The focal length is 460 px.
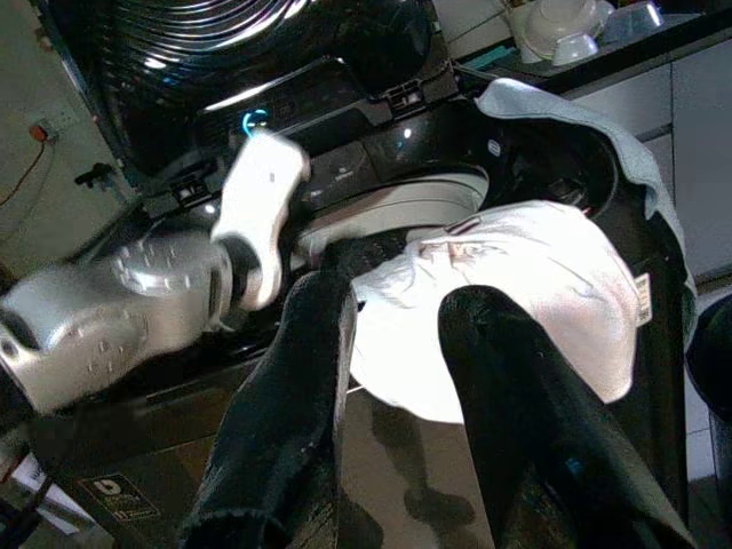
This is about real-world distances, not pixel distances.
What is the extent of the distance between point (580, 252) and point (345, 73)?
41.4cm

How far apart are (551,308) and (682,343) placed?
0.153 metres

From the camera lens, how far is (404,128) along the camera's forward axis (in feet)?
2.022

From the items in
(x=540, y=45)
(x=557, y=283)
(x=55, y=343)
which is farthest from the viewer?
(x=540, y=45)

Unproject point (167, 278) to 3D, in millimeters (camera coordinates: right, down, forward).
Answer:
(-106, 4, 248)

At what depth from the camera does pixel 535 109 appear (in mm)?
405

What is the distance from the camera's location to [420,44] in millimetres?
570

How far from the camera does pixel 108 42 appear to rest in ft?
2.023

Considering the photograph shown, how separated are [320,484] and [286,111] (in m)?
0.636

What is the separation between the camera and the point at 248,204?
315 mm

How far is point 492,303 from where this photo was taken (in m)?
0.091

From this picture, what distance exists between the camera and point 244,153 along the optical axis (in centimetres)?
31.2

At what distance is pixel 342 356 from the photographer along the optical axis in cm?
7.3

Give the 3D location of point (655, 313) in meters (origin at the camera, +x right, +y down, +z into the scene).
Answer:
(0.216, 0.032, 0.338)

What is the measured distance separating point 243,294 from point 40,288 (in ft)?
0.387

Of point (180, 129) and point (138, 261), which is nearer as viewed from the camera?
point (138, 261)

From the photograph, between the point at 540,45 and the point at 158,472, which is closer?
the point at 158,472

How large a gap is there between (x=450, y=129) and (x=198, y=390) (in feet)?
1.402

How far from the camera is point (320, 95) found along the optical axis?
615 mm

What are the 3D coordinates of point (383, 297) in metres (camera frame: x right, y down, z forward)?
(0.013, 0.019, 0.313)

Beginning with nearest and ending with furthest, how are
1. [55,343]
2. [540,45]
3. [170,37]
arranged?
[55,343] → [170,37] → [540,45]

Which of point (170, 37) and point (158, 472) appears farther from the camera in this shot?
point (170, 37)

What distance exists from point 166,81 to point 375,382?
552mm
